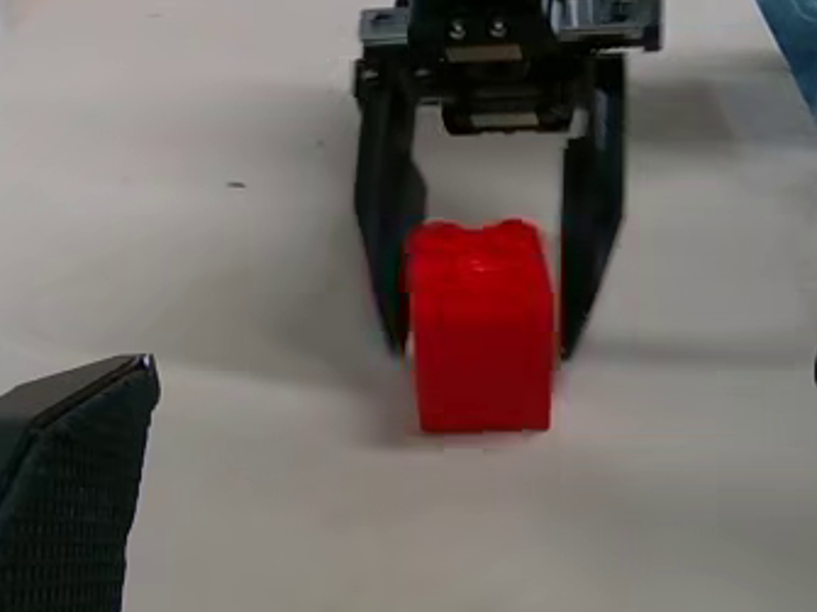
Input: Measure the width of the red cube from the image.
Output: around 3.2 cm
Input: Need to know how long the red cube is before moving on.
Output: around 4.9 cm
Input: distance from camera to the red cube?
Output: around 21.0 cm
